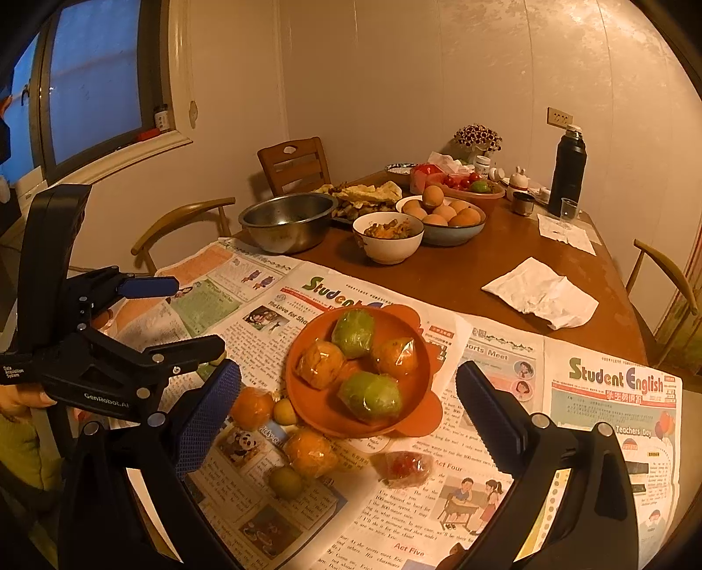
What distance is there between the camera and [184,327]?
32.4cm

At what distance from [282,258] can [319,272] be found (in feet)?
0.311

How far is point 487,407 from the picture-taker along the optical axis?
0.079 meters

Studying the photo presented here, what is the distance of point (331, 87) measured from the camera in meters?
1.055

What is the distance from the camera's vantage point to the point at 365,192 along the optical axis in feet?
1.880

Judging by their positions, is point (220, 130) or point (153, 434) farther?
point (220, 130)

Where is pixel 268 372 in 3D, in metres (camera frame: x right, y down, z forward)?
(-0.083, 0.087, 0.266)

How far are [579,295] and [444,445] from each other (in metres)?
0.353

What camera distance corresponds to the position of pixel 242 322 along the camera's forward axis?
328 mm

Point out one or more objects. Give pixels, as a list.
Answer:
- blue-lit window (97, 83)

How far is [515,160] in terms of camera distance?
871mm

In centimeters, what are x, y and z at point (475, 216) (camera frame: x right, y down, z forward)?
(24.5, -14.0, 46.3)

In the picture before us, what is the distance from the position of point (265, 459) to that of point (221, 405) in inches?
5.48

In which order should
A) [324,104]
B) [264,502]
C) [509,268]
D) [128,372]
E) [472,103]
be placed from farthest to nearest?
1. [324,104]
2. [472,103]
3. [509,268]
4. [264,502]
5. [128,372]

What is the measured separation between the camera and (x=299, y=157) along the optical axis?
1207mm

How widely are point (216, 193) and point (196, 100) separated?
0.459m

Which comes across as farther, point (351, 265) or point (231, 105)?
point (231, 105)

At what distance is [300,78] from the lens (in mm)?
1080
